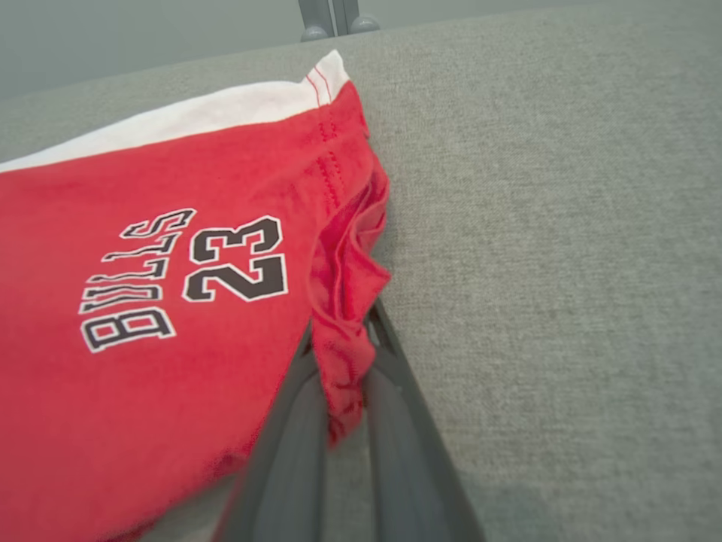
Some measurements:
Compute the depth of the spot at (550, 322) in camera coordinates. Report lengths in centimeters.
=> 11.1
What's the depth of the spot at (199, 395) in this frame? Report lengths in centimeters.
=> 10.0
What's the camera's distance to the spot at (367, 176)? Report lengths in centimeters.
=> 12.9
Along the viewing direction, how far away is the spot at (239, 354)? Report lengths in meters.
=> 0.105
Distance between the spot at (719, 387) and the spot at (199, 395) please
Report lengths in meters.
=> 0.138
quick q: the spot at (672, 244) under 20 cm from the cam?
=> yes
